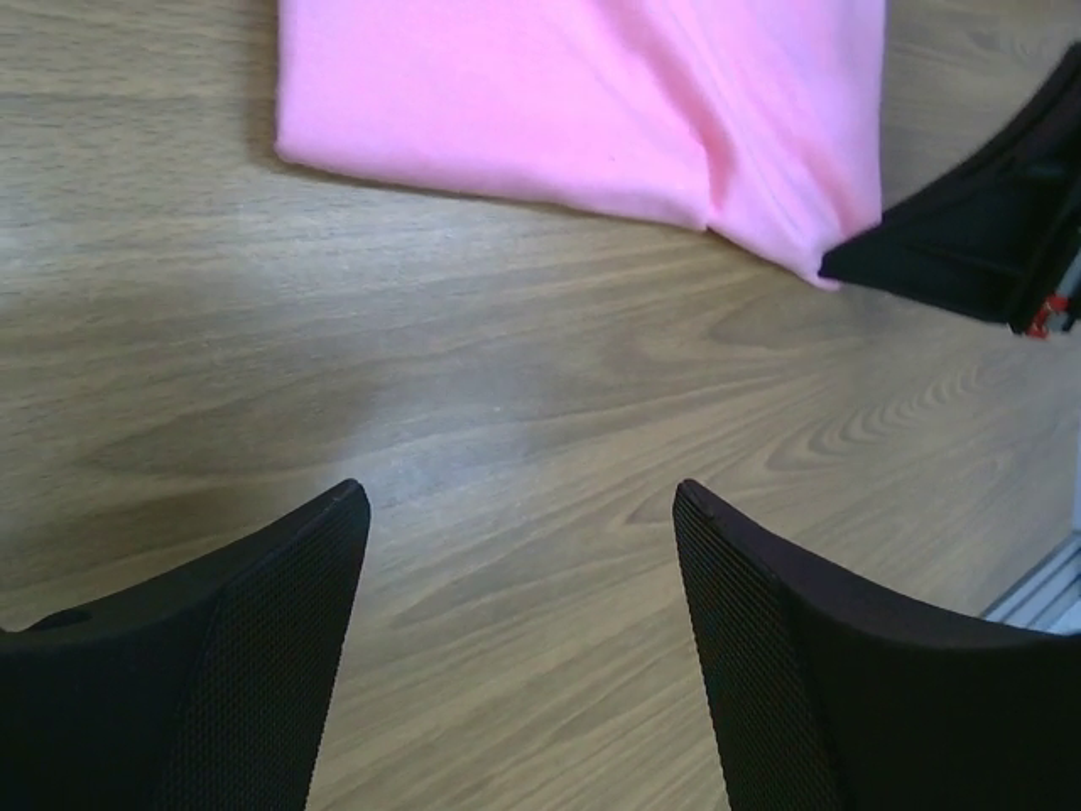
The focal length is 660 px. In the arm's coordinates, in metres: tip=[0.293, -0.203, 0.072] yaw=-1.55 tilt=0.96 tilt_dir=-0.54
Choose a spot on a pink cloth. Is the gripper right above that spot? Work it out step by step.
Pink cloth: at (722, 117)
Where the gripper would land: (400, 458)
Gap right in the image ≈ 0.114 m
Gap up in the image ≈ 0.114 m
Image right, in the arm's axes = (cos(yaw), sin(yaw)) = (cos(-1.55), sin(-1.55)) = (0.021, -1.000)
Image up, in the arm's axes = (-sin(yaw), cos(yaw)) = (1.000, 0.021)
Move = gap right × image right + gap up × image up = 0.114 × (0.021, -1.000) + 0.114 × (1.000, 0.021) = (0.116, -0.112) m
Goal = tip + move = (0.293, -0.203) + (0.116, -0.112) = (0.409, -0.315) m
Distance to move = √(0.116² + (-0.112)²) = 0.161 m
Lined up (within 0.02 m)? 0.161 ≥ 0.02, so no
